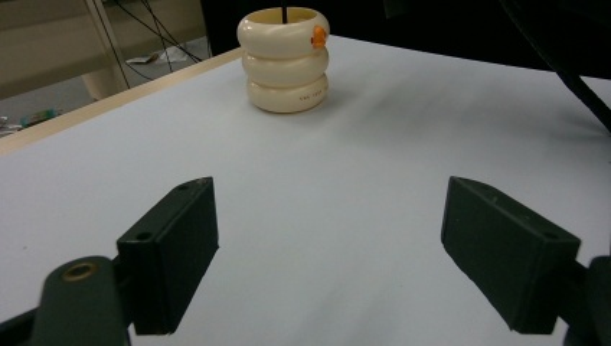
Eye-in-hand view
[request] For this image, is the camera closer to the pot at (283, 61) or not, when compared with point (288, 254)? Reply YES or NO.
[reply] NO
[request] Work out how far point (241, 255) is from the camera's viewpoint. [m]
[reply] It's about 0.222m away.
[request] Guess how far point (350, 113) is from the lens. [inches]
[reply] 14.9in.
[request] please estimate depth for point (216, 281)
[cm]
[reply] The depth is 20.6cm.
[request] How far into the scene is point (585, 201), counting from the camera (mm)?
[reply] The depth is 257mm.
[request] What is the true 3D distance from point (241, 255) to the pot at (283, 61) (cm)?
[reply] That's roughly 21.0cm.
